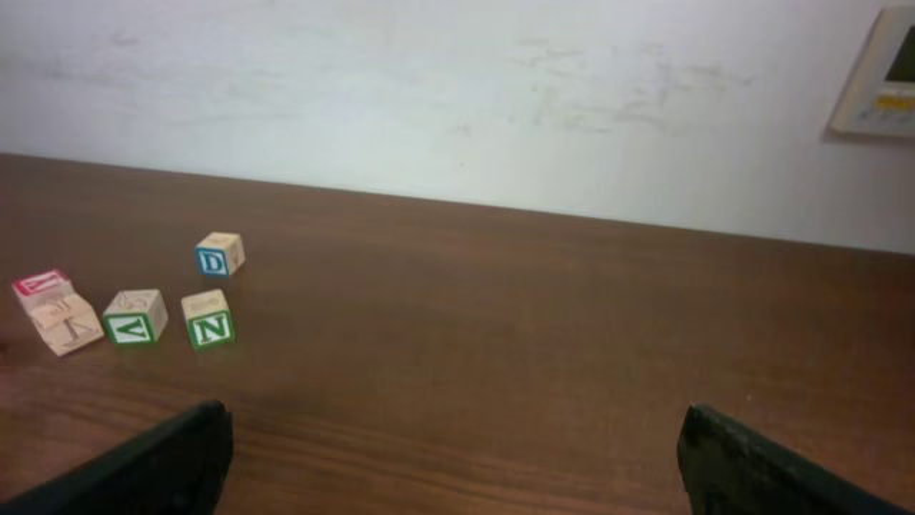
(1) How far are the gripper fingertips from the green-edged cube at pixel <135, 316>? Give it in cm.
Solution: 34.7 centimeters
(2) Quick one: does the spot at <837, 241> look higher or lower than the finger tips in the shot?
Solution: higher
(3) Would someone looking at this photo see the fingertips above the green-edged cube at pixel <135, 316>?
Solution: no
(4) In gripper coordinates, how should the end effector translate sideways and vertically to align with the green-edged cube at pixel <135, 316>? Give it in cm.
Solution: 24.1 centimeters to the left; 11.4 centimeters down
